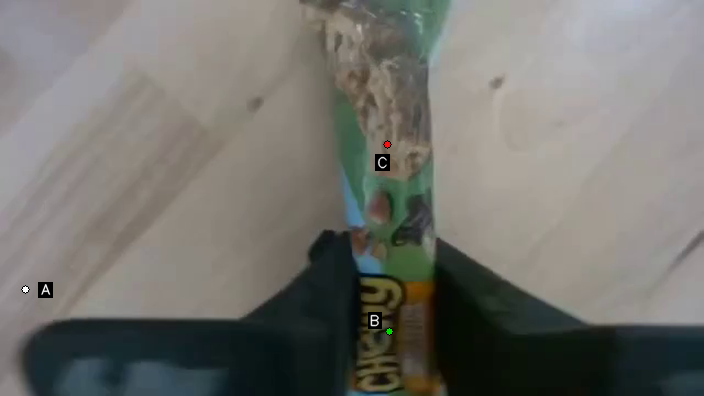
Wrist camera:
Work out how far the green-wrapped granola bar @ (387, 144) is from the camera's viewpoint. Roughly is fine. 0.08m.
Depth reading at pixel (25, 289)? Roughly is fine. 0.09m.
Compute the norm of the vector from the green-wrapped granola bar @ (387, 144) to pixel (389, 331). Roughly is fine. 0.04m.
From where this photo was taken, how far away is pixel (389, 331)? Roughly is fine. 0.08m.
